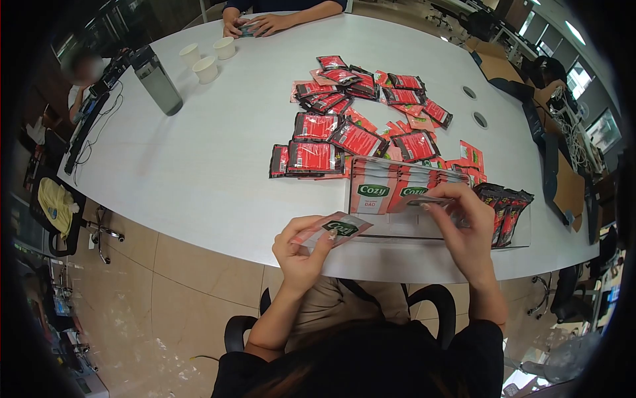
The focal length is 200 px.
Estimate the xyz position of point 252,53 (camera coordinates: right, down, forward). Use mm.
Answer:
(-218, -453, 493)

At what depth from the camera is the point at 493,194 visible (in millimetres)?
252

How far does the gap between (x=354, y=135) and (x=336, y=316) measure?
38.7 cm

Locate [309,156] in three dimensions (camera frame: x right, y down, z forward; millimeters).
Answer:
(-21, -68, 334)

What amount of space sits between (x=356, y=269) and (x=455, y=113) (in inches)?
31.45

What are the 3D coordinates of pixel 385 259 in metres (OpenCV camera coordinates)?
(0.100, 0.097, 0.298)

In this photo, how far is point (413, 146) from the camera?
354 mm

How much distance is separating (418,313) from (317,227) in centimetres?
108.4

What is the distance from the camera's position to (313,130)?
356mm

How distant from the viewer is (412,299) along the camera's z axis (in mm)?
529

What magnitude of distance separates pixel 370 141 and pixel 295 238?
0.223 meters

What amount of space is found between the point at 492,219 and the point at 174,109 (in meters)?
0.651

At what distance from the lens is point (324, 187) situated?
0.333m

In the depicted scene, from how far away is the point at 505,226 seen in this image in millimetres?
284

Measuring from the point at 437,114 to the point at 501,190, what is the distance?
24.1 cm

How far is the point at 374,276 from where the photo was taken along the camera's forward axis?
28.2cm

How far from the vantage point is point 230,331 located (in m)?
0.372

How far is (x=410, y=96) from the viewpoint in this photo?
1.322 ft
